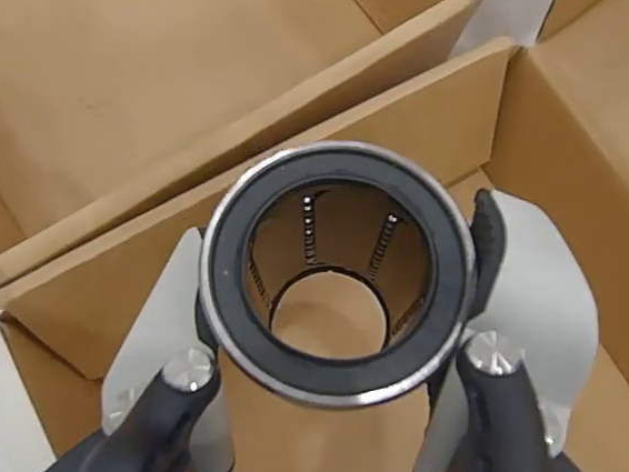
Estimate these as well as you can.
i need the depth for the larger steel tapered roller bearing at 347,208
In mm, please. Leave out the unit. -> 110
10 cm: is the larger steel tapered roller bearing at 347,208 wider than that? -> no
